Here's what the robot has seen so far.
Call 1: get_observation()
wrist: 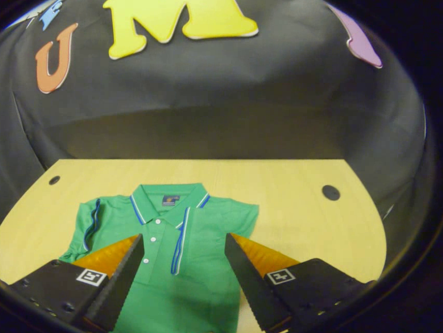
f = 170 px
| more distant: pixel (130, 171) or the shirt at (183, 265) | pixel (130, 171) |
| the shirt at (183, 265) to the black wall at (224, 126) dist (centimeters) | 32.6 |
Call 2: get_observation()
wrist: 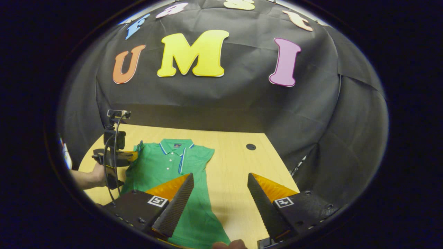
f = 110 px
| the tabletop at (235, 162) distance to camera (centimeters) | 45.3 |
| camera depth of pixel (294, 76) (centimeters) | 43.9 |
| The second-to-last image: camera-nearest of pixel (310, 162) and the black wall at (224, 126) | black wall at (224, 126) |
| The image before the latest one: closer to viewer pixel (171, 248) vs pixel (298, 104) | pixel (171, 248) |
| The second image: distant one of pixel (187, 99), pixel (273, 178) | pixel (187, 99) |
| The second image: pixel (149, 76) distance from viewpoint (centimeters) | 44.1 |
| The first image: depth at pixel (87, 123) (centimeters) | 36.0 |
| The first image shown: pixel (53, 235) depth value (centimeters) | 19.5 |
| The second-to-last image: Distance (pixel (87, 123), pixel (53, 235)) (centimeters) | 37.8 |
